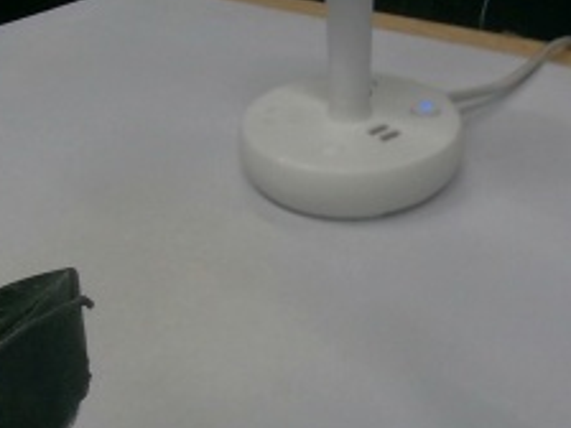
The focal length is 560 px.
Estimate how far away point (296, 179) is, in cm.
26.0
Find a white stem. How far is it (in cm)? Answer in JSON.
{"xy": [345, 16], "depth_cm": 25.2}
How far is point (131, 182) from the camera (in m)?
0.306
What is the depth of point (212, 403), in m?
0.192
